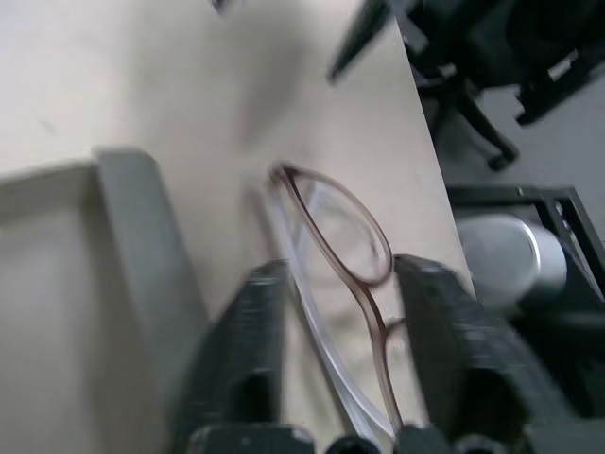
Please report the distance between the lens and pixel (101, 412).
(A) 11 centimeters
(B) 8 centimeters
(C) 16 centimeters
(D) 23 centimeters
(A) 11 centimeters

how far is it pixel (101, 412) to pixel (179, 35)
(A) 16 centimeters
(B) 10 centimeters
(A) 16 centimeters

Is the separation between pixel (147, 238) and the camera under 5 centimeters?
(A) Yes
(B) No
(B) No

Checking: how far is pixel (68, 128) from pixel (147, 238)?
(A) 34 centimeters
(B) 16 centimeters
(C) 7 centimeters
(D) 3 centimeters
(C) 7 centimeters

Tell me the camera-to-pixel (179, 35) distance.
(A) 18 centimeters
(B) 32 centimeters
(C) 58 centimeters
(A) 18 centimeters

